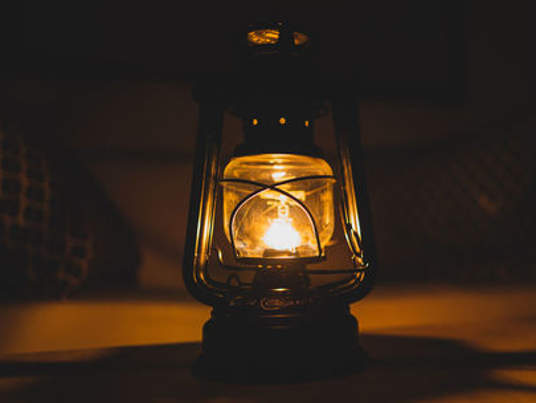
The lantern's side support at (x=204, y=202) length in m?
about 0.149 m
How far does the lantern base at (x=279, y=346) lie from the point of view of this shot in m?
about 0.425 m
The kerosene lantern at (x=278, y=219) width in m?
about 0.134 m
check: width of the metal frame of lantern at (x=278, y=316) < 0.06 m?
no
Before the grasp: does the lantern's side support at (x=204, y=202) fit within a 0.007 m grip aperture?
no
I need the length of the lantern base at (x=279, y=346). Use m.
about 0.108 m
